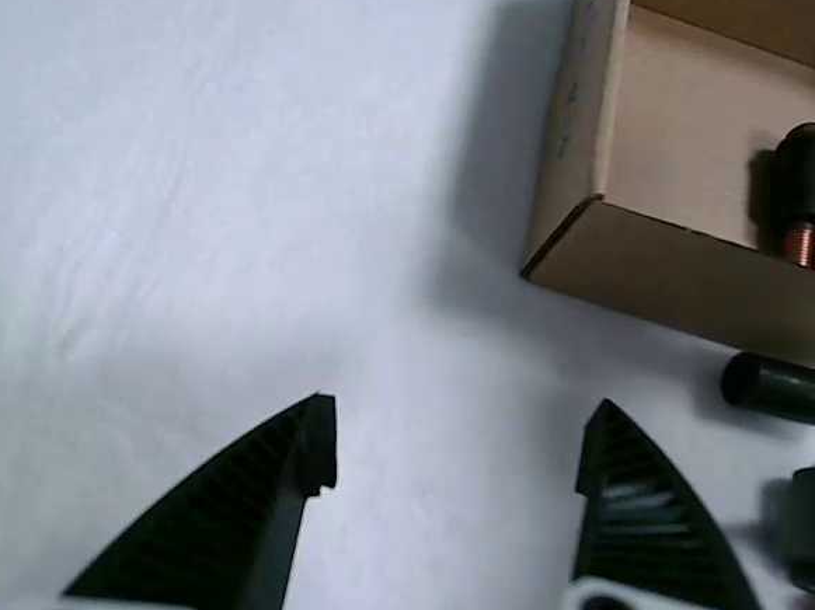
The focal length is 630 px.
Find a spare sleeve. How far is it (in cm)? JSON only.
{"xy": [765, 386], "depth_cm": 20.3}
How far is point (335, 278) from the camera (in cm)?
21.4
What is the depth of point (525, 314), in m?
0.220
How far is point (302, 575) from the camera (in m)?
0.171
